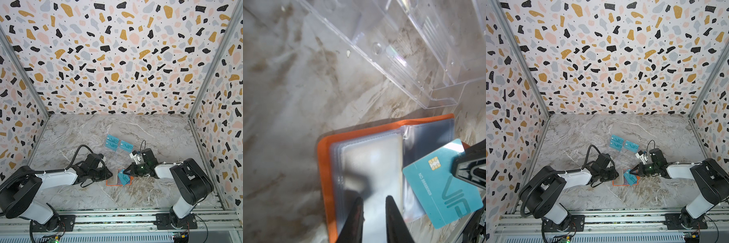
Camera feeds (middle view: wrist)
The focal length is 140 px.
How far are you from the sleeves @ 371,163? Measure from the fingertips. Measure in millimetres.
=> 27 millimetres
